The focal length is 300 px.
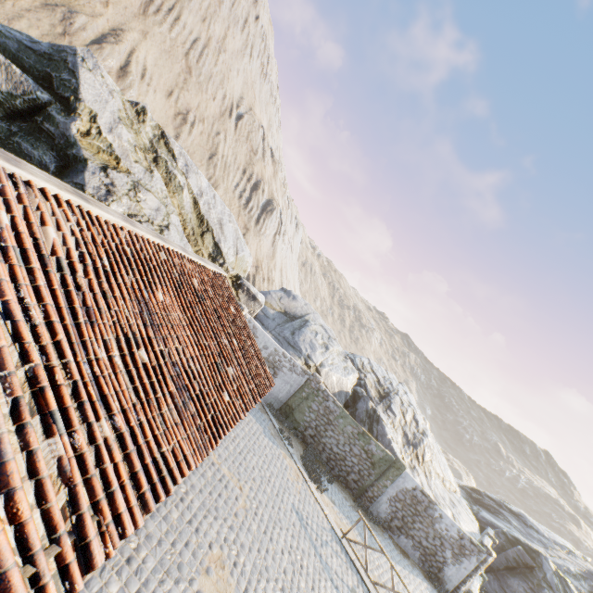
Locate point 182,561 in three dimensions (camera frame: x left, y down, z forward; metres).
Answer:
(2.44, 5.66, 6.32)

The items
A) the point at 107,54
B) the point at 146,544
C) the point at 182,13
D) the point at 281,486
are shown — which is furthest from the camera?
the point at 182,13

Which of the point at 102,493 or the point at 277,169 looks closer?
the point at 102,493

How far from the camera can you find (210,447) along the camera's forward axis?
4742mm

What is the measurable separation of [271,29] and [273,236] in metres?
56.4

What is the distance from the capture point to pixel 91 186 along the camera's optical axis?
10562mm

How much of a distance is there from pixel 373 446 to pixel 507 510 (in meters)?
25.0

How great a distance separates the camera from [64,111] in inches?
451

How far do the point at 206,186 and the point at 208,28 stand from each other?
41.2 metres

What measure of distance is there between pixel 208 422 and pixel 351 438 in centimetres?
1369

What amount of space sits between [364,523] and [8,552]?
1289 centimetres

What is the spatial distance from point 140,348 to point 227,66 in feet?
185

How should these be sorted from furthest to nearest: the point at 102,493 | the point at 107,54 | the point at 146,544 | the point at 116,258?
the point at 107,54 → the point at 146,544 → the point at 116,258 → the point at 102,493

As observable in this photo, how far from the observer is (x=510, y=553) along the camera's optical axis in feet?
70.7

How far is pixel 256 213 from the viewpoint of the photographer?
4234 centimetres

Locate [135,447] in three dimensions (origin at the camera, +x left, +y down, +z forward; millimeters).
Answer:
(1814, 1709, 3346)

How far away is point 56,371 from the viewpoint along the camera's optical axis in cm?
285

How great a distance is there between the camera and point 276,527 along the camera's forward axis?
9.45 meters

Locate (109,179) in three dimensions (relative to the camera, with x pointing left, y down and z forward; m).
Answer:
(7.18, -4.51, 11.41)

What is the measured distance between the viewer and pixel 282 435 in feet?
49.8

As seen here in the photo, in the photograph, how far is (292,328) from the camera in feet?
66.6

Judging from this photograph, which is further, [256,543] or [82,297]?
[256,543]

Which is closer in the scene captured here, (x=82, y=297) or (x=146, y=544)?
(x=82, y=297)
